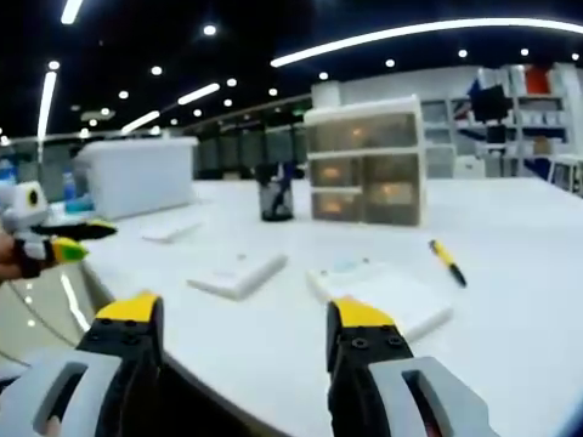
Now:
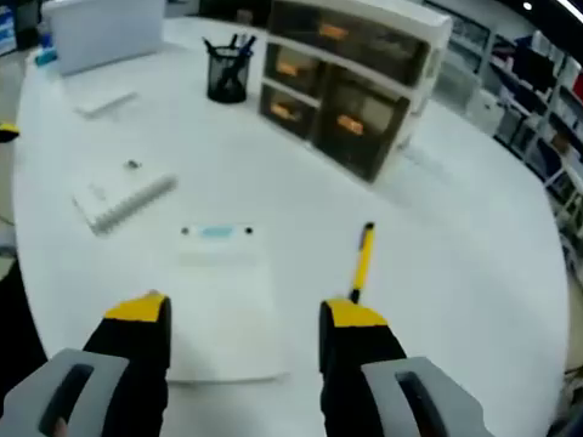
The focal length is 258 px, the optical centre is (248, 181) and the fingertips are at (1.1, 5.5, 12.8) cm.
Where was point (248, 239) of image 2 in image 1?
[369, 265]
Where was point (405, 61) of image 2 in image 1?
[404, 131]
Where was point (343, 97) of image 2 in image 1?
[375, 175]
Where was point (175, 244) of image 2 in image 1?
[319, 282]
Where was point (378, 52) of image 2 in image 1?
[386, 134]
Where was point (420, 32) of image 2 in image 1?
[406, 107]
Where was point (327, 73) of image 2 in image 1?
[360, 163]
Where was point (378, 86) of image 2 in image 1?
[395, 155]
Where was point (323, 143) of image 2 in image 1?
[371, 217]
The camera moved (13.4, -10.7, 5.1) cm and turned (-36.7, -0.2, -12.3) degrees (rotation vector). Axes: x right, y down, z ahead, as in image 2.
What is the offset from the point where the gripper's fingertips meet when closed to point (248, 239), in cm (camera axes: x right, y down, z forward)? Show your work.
Same point in image 1: (369, 265)
Lens distortion: too large to triangulate
Estimated depth ≈ 22.4 cm
Right of the camera ≈ 0.0 cm
Down from the camera ≈ 5.2 cm
Offset = (right, down, depth) - fingertips = (0.0, 5.2, 22.4) - (1.1, 5.5, 12.8) = (-1.1, -0.3, 9.6) cm
Between the fingers? no
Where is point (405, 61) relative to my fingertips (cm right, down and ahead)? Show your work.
Same point in image 1: (404, 131)
Lens distortion: too large to triangulate
Estimated depth ≈ 21.3 cm
Right of the camera ≈ 16.5 cm
Down from the camera ≈ -12.6 cm
Offset = (right, down, depth) - fingertips = (16.5, -12.6, 21.3) - (1.1, 5.5, 12.8) = (15.4, -18.1, 8.5) cm
Between the fingers? no
